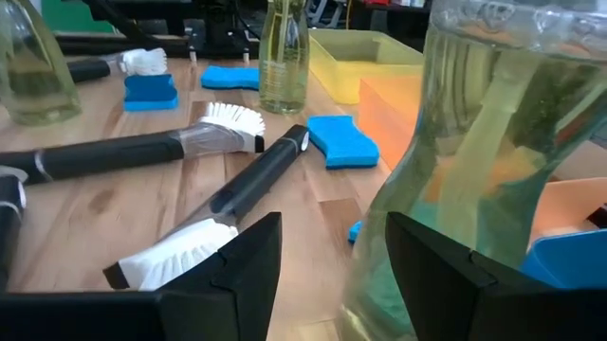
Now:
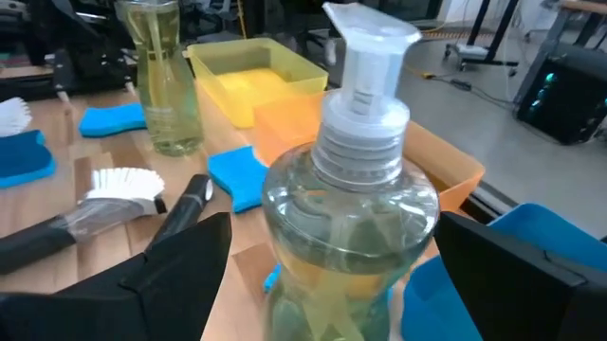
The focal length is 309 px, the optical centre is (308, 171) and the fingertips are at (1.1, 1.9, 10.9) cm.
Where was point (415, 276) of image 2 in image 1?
[541, 245]
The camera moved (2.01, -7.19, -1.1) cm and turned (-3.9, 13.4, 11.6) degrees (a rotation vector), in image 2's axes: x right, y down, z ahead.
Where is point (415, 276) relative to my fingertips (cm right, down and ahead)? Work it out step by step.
Match in image 1: (541, 245)
Lens distortion: small
Corrected for the turn = (541, 245) rotated by (3.9, -13.4, -11.6) degrees = (448, 180)
Parallax in y = 180 - 276 = -96 px
Pixels from centre = 180 - 171 = 9 px
Depth = (focal length · move down - pixels from centre · move ahead) / parallax = (309 · (-7.19) - 9 · (-1.1)) / (-96) = (-2221.71 - (-9.9)) / (-96) = -2211.81 / (-96) = 23.0 cm
Right of the camera = (x - centre x) · depth / focal length = (415 - 308) · 23.0 / 309 = 8.0 cm
Down from the camera = (y - centre y) · depth / focal length = (276 - 171) · 23.0 / 309 = 7.8 cm
From the fingertips = (right, down, depth) - fingertips = (8.0, 7.8, 23.0) - (1.1, 1.9, 10.9) = (6.9, 5.9, 12.1) cm
If I closed now, would that point be between the fingertips? no
